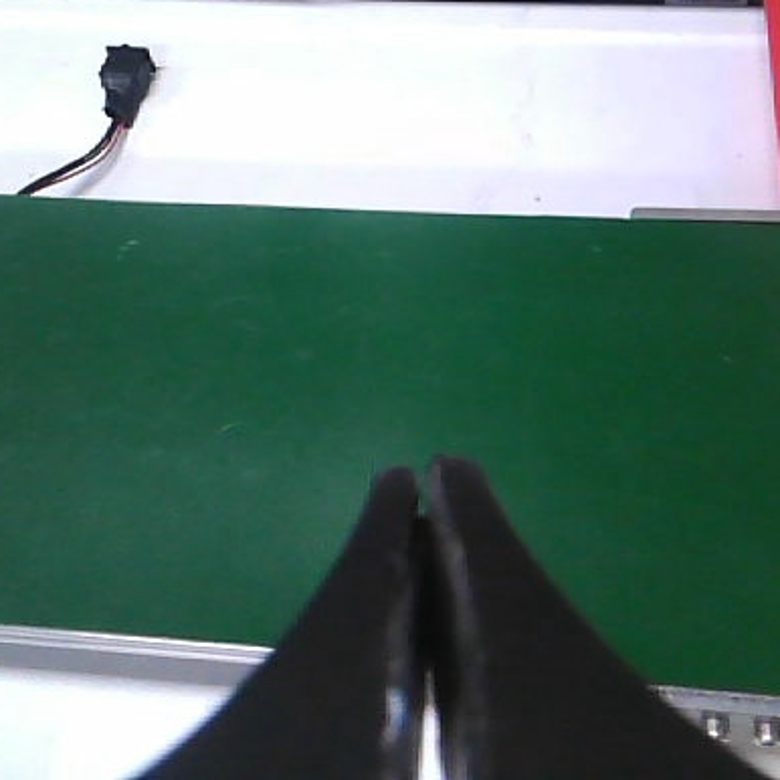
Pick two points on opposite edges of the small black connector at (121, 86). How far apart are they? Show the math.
Actual size ≈ 3.6 cm
Edge pixels: (111, 115), (136, 46)
Size in the image = √((136 - 111)² + (115 - 46)²) = 73 px
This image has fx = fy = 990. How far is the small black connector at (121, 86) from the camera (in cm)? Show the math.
Distance = focal length · actual size / size in the image = 990 · 3.6 / 73 = 48.8 cm
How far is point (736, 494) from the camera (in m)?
0.284
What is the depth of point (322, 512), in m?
0.292
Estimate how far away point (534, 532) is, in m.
0.284
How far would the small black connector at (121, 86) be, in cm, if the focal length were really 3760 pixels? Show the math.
Distance = focal length · actual size / size in the image = 3760 · 3.6 / 73 = 185.4 cm
